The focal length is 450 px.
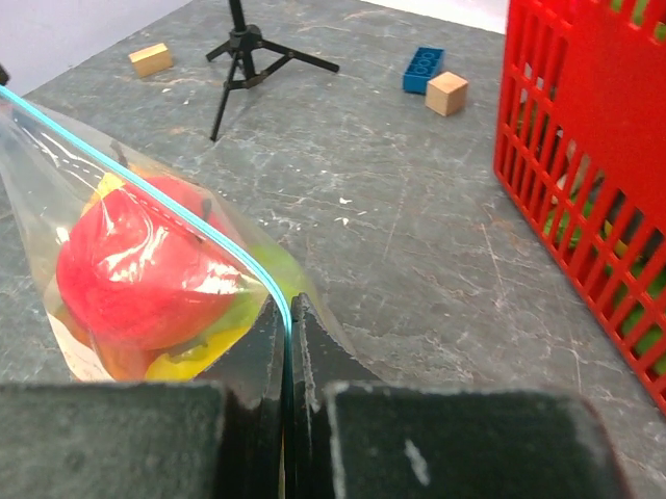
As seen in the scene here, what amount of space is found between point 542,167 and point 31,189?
1.045 feet

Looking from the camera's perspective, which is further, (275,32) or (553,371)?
(275,32)

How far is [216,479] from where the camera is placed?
0.032 meters

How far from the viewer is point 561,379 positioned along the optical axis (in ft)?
1.011

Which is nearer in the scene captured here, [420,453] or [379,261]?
[420,453]

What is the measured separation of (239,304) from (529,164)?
26.7 centimetres

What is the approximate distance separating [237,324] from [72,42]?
0.731m

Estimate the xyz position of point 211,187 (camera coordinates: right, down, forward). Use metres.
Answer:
(-0.123, -0.062, 0.445)

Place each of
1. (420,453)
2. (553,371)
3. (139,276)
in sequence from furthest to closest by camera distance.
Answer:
(553,371) > (139,276) > (420,453)

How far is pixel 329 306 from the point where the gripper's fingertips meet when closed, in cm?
20.6

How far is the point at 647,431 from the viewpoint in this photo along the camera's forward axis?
0.939 feet

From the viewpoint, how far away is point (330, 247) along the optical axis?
38.8cm

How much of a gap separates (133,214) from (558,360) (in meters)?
0.285

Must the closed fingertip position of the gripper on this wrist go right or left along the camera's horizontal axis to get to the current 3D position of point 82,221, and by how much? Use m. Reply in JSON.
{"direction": "left", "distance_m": 0.092}

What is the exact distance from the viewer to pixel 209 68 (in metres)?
0.594

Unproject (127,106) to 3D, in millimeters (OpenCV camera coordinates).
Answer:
(-262, -183, 552)

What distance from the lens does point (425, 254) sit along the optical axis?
37.9 cm

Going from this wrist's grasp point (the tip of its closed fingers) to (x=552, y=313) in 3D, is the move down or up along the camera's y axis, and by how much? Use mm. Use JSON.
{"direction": "down", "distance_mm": 29}

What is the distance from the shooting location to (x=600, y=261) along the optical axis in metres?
0.296

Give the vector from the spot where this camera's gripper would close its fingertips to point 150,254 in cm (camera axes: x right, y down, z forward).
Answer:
(-5.8, -1.5, 2.4)

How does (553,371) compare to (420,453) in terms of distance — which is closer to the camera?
(420,453)

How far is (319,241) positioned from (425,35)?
1.203 ft

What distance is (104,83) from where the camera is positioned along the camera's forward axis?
59.1 centimetres

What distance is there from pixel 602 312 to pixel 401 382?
140 millimetres

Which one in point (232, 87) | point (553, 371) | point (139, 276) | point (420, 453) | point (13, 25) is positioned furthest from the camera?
point (13, 25)

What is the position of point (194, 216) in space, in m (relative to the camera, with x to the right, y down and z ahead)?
(-0.053, -0.012, 0.167)

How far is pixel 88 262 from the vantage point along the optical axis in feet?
0.584
